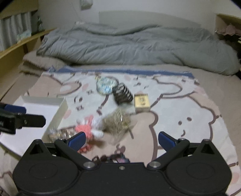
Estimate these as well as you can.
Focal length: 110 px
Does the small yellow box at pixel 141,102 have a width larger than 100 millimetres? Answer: nope
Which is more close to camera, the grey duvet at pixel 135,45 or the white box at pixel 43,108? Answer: the white box
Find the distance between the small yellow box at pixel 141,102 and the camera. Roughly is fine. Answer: 390 millimetres
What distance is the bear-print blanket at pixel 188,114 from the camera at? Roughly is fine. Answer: 358 millimetres
